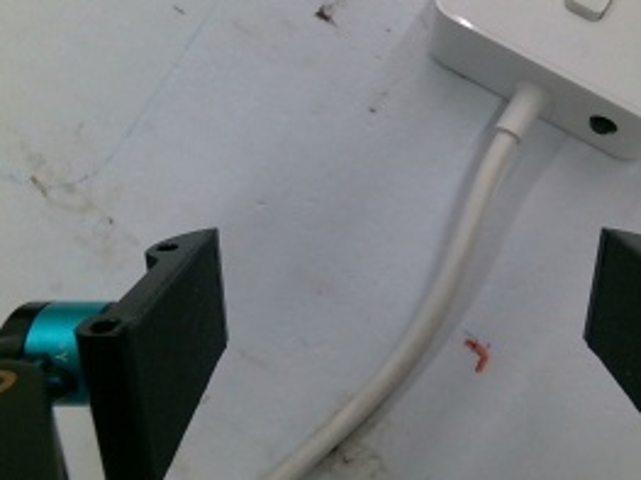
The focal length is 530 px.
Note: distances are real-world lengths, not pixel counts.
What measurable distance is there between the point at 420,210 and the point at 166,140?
99 millimetres

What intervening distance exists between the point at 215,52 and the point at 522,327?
0.499 ft

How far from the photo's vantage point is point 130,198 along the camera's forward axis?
20.3cm

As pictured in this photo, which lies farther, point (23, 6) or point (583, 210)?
point (23, 6)

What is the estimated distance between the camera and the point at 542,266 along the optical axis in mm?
173

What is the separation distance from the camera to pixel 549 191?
0.18 meters

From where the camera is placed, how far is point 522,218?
17.7 cm

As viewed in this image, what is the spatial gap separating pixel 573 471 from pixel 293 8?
7.55 inches

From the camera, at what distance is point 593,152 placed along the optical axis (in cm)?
17.7

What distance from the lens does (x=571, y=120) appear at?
0.17 m

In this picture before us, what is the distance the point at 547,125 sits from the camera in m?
0.18

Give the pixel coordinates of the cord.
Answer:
(430, 330)

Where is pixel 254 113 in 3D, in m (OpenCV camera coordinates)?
(-0.024, -0.047, 0.201)

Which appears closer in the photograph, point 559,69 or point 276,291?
point 559,69

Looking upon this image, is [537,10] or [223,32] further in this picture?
[223,32]

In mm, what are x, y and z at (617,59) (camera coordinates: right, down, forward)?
(89, -54, 153)

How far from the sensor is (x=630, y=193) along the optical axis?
0.567 ft

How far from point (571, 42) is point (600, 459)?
0.429 ft
